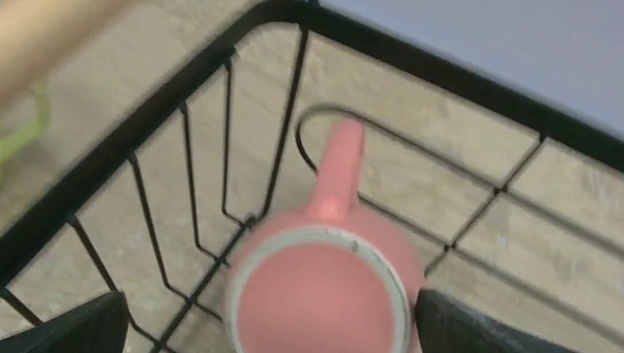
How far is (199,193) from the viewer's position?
310 mm

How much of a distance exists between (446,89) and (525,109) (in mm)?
28

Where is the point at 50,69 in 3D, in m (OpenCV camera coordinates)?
(-0.061, -0.025, 0.110)

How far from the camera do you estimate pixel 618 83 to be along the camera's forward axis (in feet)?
1.20

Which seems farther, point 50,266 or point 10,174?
point 10,174

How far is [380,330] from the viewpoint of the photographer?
0.14 m

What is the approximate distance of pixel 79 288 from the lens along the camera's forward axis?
0.27 m

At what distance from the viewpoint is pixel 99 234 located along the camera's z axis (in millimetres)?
284

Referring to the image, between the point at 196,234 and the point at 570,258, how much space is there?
23.9cm

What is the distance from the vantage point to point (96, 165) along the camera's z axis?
14.0cm

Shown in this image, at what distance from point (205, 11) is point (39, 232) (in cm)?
30.9

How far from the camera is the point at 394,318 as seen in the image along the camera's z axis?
14.1cm

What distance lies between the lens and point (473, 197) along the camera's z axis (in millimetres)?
344

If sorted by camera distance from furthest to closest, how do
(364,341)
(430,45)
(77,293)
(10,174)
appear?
1. (430,45)
2. (10,174)
3. (77,293)
4. (364,341)

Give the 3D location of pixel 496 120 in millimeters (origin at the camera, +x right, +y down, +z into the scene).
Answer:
(139, -42, 386)

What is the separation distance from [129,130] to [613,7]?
32.5cm

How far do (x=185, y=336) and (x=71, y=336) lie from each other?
0.17 metres

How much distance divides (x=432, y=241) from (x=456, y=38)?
0.18 m

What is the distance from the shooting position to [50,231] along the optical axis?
0.13 m

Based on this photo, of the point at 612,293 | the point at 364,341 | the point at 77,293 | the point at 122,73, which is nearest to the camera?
the point at 364,341

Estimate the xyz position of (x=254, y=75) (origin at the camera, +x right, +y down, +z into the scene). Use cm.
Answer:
(-4.4, -7.5, 37.1)

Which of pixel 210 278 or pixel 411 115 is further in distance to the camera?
pixel 411 115

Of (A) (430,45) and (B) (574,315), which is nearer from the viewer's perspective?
(B) (574,315)
